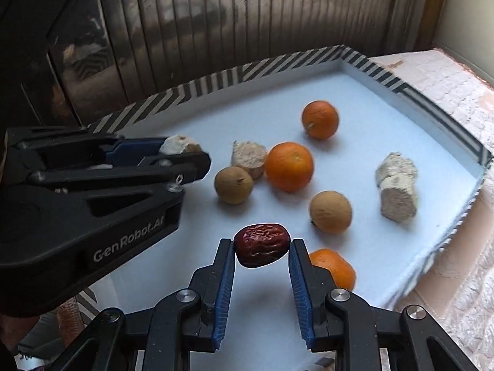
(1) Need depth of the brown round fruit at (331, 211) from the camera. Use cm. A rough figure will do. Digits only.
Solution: 14
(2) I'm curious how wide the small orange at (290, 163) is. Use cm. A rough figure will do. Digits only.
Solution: 3
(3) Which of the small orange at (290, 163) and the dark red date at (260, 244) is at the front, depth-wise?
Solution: dark red date
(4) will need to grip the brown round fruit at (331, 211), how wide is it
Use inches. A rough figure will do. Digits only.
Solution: 1
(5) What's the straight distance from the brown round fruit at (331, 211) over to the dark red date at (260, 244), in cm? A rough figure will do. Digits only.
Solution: 5
